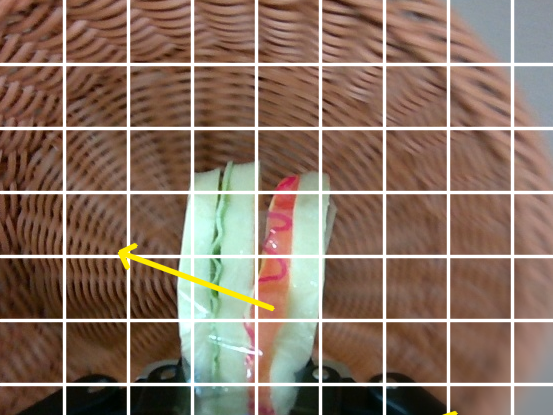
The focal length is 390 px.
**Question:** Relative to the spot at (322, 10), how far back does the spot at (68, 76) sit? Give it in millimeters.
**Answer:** Something like 32 mm.

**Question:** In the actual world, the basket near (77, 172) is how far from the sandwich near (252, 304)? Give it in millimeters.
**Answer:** The distance is about 122 mm.

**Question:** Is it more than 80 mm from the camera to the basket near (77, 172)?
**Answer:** yes

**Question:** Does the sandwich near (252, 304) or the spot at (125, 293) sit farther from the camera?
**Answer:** The more distant is the spot at (125, 293).

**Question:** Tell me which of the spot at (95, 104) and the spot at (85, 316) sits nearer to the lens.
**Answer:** The spot at (95, 104) is closest.

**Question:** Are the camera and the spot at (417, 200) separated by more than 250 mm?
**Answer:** no

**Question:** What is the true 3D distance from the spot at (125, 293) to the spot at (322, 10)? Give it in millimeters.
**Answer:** I get 169 mm.

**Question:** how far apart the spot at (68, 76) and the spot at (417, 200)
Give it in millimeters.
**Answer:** I'd say 167 mm.

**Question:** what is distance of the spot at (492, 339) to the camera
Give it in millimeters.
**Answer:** Estimated at 176 mm.

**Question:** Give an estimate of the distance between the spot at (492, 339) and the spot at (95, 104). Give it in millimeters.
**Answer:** roughly 213 mm

